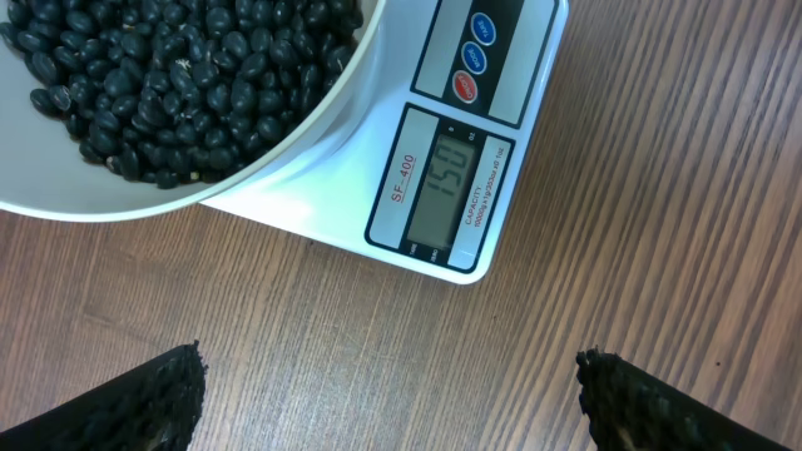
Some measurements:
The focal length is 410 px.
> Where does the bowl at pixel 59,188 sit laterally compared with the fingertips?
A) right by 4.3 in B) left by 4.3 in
B
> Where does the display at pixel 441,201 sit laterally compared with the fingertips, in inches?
Right by 0.7 in.
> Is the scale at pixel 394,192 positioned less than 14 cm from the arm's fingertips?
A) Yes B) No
A
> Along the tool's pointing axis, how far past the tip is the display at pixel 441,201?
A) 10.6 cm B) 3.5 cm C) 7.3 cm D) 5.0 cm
A
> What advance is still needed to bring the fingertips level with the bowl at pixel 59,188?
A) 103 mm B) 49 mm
B
